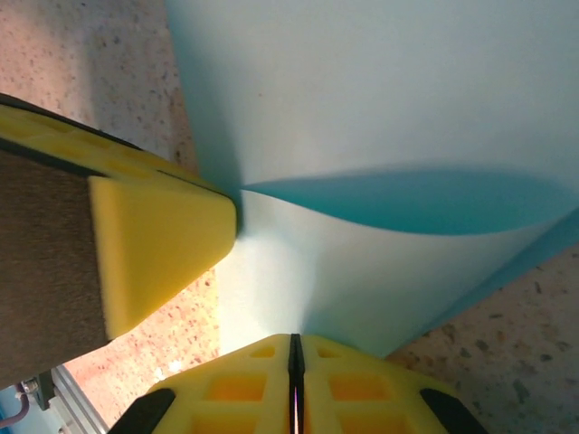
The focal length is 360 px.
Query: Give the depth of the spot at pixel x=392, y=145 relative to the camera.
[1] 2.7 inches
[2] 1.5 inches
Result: 1
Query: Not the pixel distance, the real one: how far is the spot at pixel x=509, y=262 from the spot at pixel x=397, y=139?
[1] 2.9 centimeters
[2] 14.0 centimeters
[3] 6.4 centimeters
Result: 1
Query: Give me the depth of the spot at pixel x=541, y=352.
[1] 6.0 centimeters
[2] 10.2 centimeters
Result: 1
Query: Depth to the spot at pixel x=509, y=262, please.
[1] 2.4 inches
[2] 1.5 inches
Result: 1
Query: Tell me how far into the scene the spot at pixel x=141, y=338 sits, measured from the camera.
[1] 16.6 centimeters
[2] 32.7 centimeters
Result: 1
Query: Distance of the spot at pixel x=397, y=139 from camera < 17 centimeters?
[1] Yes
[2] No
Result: 1
